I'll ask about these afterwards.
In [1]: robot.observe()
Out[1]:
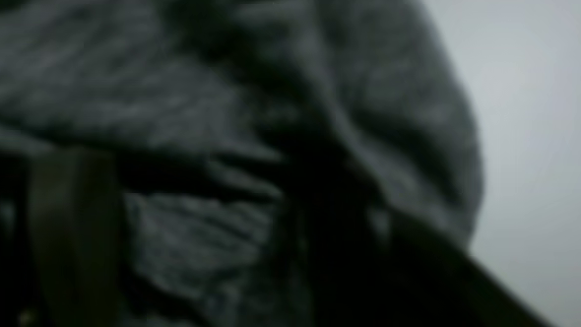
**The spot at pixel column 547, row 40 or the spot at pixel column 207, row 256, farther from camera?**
The spot at pixel column 547, row 40, it's more distant.

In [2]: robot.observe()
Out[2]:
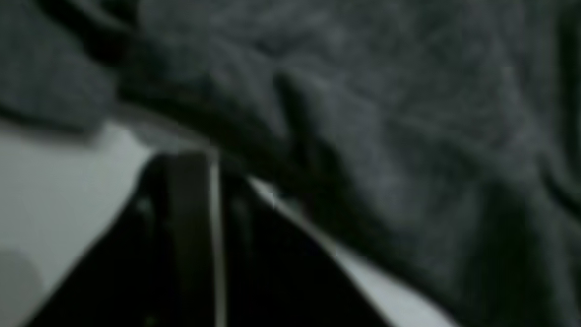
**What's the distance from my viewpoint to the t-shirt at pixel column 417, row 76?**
18.8 cm, roughly.

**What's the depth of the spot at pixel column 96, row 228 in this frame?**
Roughly 16.0 cm.

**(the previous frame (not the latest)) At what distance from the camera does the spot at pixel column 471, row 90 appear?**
Maybe 11.3 cm.

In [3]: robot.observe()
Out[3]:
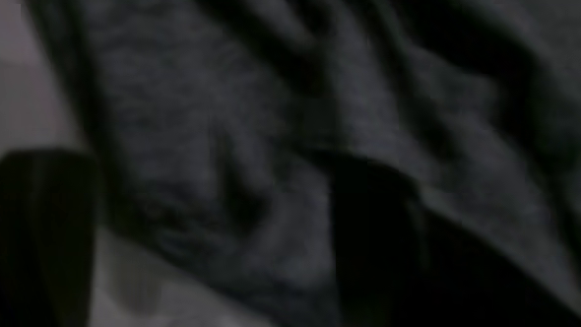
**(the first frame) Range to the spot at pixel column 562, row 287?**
Looks like 10.7 cm.

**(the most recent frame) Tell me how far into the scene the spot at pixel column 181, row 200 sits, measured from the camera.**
Approximately 15.4 cm.

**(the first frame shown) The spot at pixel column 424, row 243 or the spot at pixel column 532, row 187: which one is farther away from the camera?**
The spot at pixel column 532, row 187, I'd say.

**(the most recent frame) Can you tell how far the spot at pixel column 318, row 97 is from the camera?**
It's roughly 17.7 cm from the lens.

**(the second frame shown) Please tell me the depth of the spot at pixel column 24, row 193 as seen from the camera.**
The depth is 15.8 cm.

